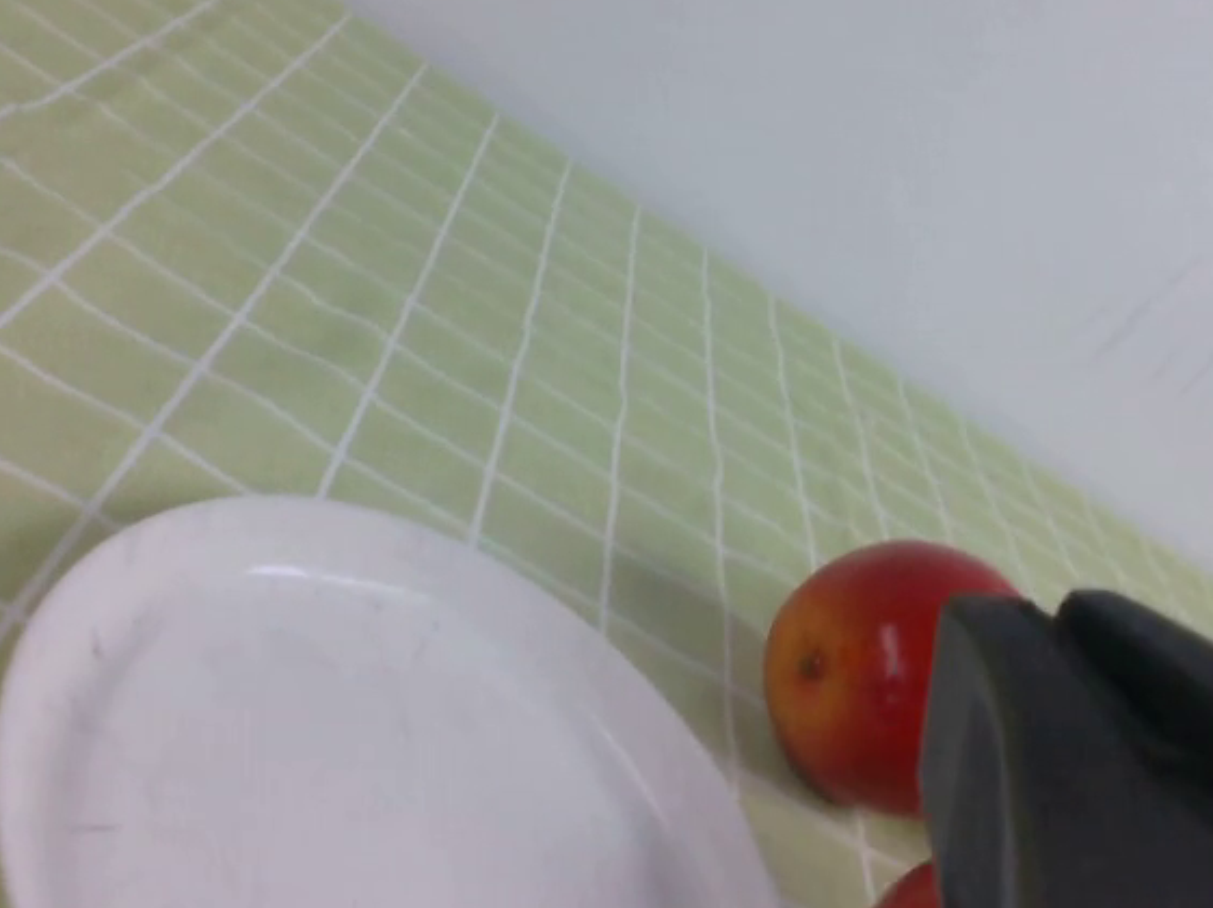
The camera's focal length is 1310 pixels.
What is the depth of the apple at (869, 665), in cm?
38.8
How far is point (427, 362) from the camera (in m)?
0.471
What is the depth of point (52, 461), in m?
0.323
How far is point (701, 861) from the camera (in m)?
0.331
